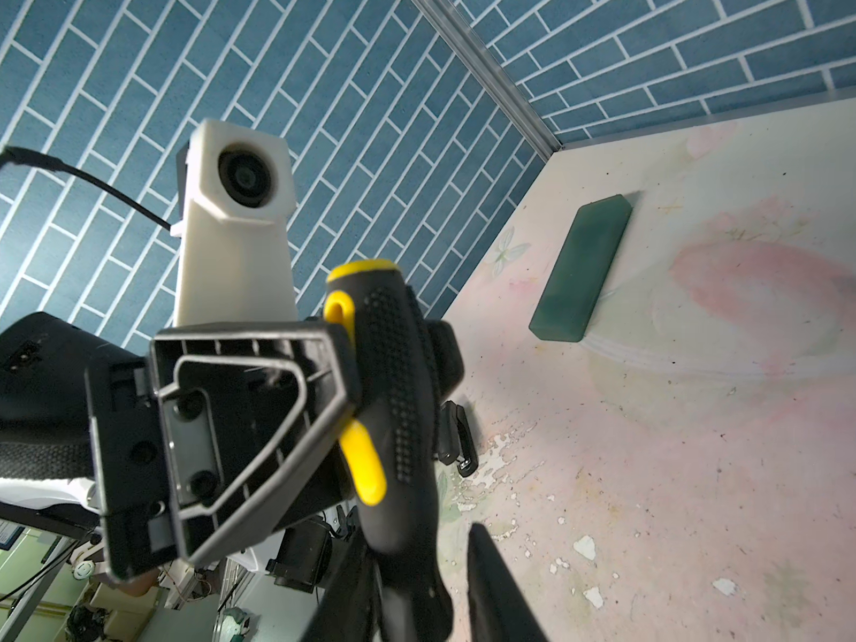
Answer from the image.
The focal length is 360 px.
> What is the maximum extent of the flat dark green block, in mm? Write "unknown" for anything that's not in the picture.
203 mm.
